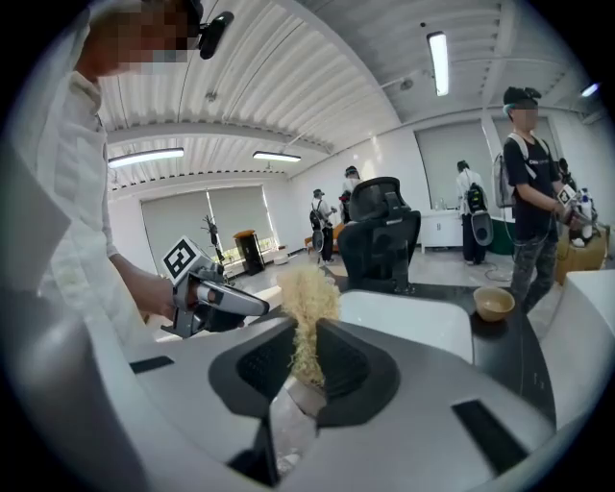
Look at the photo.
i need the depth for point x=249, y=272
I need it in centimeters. 341.8 cm
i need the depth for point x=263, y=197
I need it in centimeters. 407.6 cm
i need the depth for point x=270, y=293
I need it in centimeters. 199.2 cm
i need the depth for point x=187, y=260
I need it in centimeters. 17.7 cm
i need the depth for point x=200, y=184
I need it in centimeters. 284.2 cm
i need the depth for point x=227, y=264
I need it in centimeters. 326.9 cm
